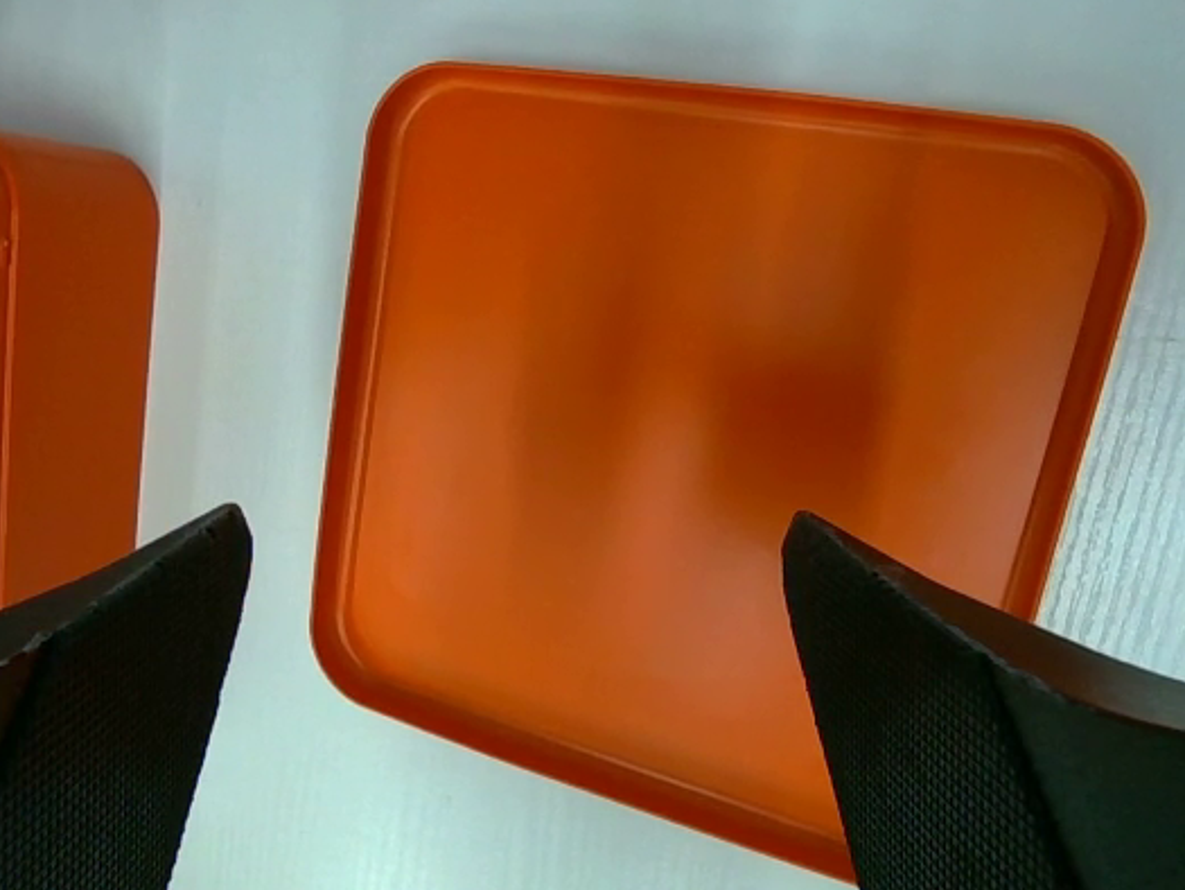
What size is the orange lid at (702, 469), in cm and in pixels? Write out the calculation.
Real size ≈ 19.2 cm
Opposite edges: (334, 423), (1062, 515)
Size in the image = sqrt((1062 - 334)^2 + (515 - 423)^2) = 734 px
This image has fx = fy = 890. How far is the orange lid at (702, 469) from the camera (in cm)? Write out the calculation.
Distance = focal length * real size / size in the image = 890 * 19.2 / 734 = 23.3 cm
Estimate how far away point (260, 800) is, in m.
0.299
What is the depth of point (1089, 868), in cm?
6.9
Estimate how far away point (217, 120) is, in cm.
26.7
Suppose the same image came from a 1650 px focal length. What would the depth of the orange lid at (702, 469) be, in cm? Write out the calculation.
Distance = focal length * real size / size in the image = 1650 * 19.2 / 734 = 43.2 cm
